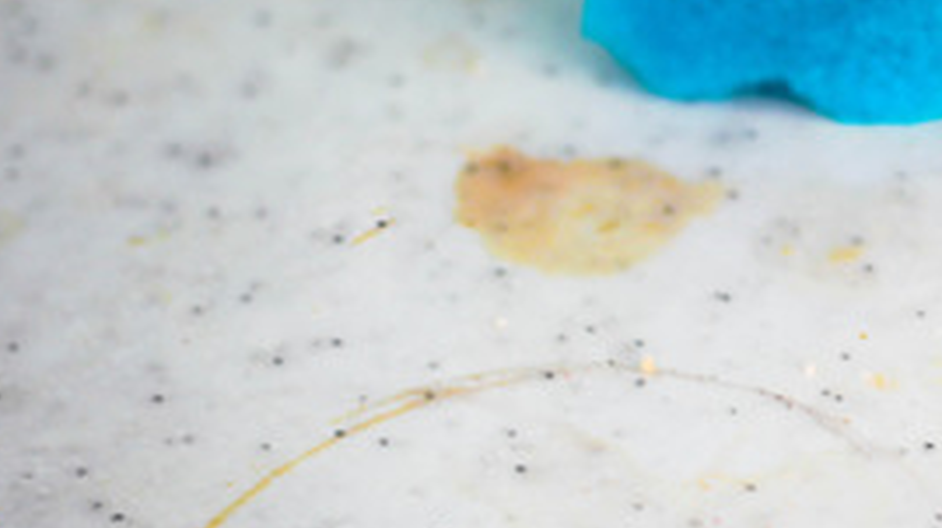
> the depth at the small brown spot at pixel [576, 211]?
approx. 28.2 cm
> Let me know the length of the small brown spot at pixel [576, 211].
approx. 2.5 cm
